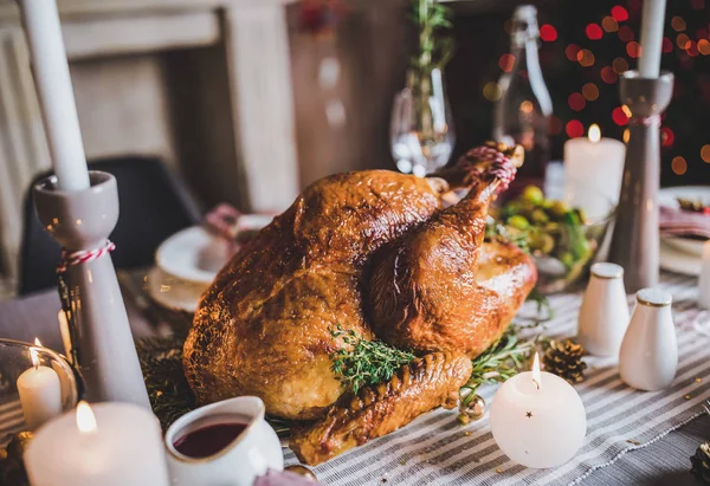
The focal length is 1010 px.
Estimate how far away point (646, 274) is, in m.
1.18
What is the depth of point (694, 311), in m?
1.16
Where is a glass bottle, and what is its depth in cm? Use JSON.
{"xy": [524, 99], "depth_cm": 166.3}
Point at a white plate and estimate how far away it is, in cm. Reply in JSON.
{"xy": [192, 264], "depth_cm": 127.0}
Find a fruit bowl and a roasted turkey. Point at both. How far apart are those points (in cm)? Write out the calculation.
Fruit bowl: pixel (556, 233), depth ≈ 117.9 cm
Roasted turkey: pixel (360, 291), depth ≈ 95.5 cm
Difference in the image plane ≈ 23.8 cm
Depth difference = 117.9 - 95.5 = 22.4 cm
Distance = √(difference in the image plane² + depth difference²) = √(23.8² + 22.4²) = 32.7 cm
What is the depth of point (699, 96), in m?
1.99
